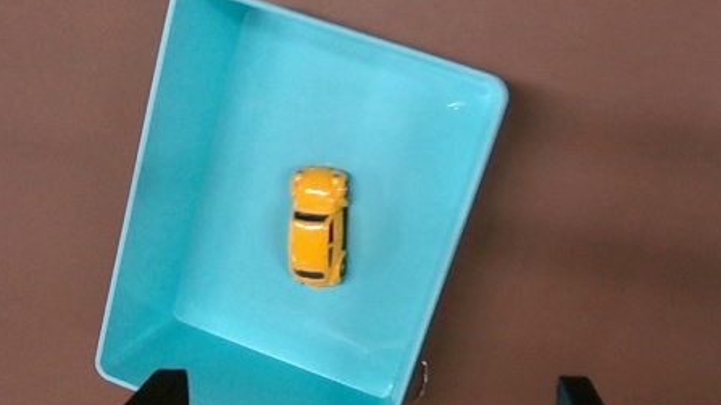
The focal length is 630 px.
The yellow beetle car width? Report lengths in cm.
4.6 centimetres.
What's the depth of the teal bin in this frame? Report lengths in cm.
53.1 centimetres.
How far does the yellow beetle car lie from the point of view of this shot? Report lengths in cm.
51.0 centimetres.
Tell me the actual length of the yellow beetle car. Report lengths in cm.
10.0 centimetres.
